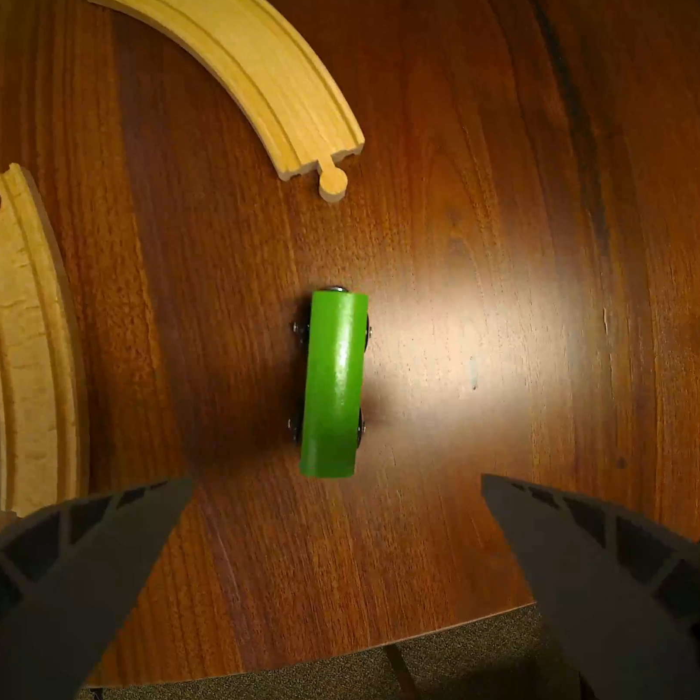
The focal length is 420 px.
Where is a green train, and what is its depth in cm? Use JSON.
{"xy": [333, 383], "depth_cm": 16.3}
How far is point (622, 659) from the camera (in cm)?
5.9
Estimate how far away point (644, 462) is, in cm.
21.3
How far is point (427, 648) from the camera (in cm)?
106.5
